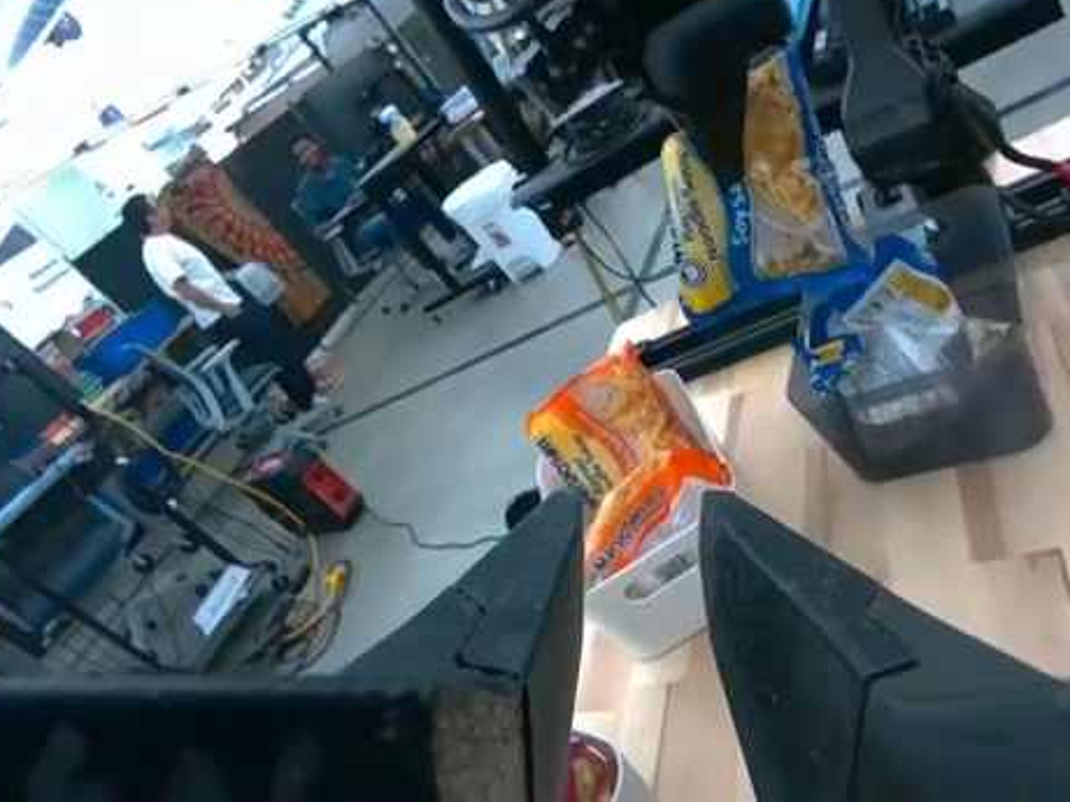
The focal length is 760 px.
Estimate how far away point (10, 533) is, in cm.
262.0
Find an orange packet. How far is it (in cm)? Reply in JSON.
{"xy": [631, 514], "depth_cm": 47.8}
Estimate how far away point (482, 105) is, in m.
1.14
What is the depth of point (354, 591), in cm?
279.2
